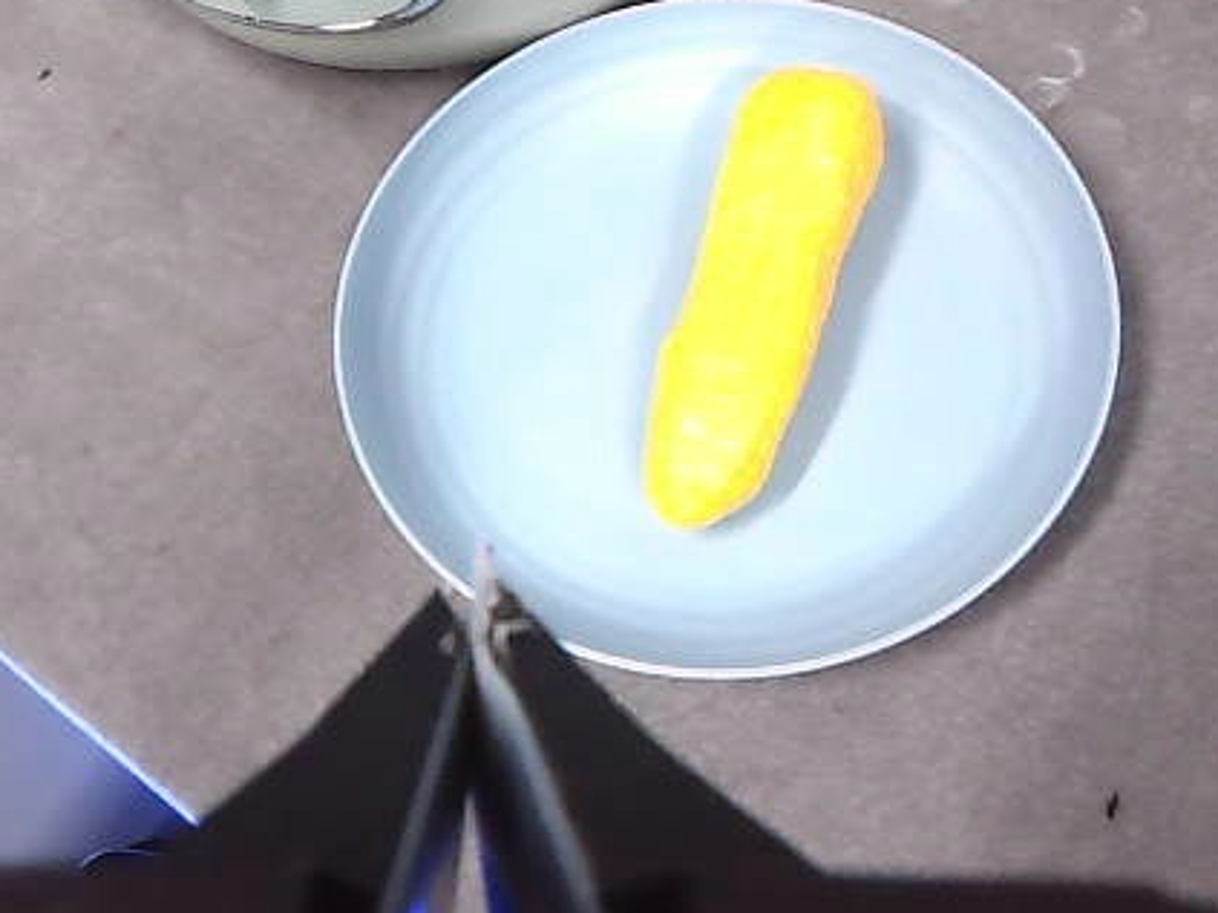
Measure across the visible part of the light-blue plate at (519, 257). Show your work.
Physical size ≈ 19.9 cm
Edges: (338, 336), (1118, 336)
Size in the image = 1118 − 338 = 780 px
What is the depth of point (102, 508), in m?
0.374
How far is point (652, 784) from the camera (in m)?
0.090
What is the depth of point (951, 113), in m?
0.359
